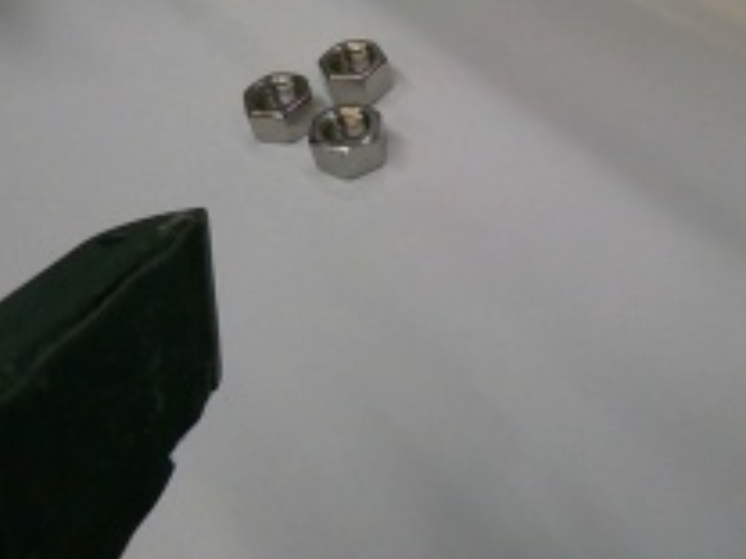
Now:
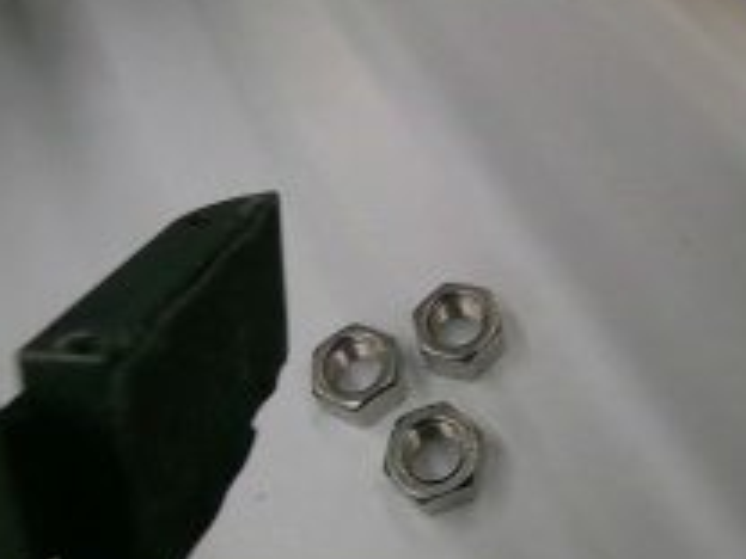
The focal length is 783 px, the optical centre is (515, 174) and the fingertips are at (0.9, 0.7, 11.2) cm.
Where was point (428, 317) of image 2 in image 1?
[330, 60]
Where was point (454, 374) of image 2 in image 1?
[356, 97]
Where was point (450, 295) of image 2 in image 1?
[345, 44]
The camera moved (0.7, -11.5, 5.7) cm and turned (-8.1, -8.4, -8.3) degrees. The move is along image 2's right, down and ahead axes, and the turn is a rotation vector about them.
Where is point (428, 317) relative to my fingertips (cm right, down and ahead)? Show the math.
In image 1: (330, 60)
Lens distortion: small
Corrected for the turn = (330, 60) rotated by (8.1, 8.4, 8.3) degrees = (470, -70)
Disparity in y = -70 − 317 = -387 px
Pixels from centre = -70 − 174 = -244 px
Depth = (focal length × move down − pixels from centre × move ahead) ÷ disparity = (783 × (-11.5) − (-244) × 5.7) ÷ (-387) = (-9004.5 − (-1390.8)) ÷ (-387) = -7613.7 ÷ (-387) = 19.7 cm
Right of the camera = (x − centre x) × depth ÷ focal length = (428 − 515) × 19.7 ÷ 783 = -2.2 cm
Down from the camera = (y − centre y) × depth ÷ focal length = (317 − 174) × 19.7 ÷ 783 = 3.6 cm
From the fingertips = (right, down, depth) − fingertips = (-2.2, 3.6, 19.7) − (0.9, 0.7, 11.2) = (-3.1, 2.9, 8.5) cm
Is that point where the fingertips would close? no
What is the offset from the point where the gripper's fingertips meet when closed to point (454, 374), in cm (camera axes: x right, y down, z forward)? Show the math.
In image 1: (356, 97)
Lens distortion: small
Corrected for the turn = (356, 97) rotated by (8.1, 8.4, 8.3) degrees = (491, -29)
Disparity in y = -29 − 374 = -403 px
Pixels from centre = -29 − 174 = -203 px
Depth = (focal length × move down − pixels from centre × move ahead) ÷ disparity = (783 × (-11.5) − (-203) × 5.7) ÷ (-403) = (-9004.5 − (-1157.1)) ÷ (-403) = -7847.4 ÷ (-403) = 19.5 cm
Right of the camera = (x − centre x) × depth ÷ focal length = (454 − 515) × 19.5 ÷ 783 = -1.5 cm
Down from the camera = (y − centre y) × depth ÷ focal length = (374 − 174) × 19.5 ÷ 783 = 5.0 cm
From the fingertips = (right, down, depth) − fingertips = (-1.5, 5.0, 19.5) − (0.9, 0.7, 11.2) = (-2.4, 4.3, 8.3) cm
Is that point where the fingertips would close? no
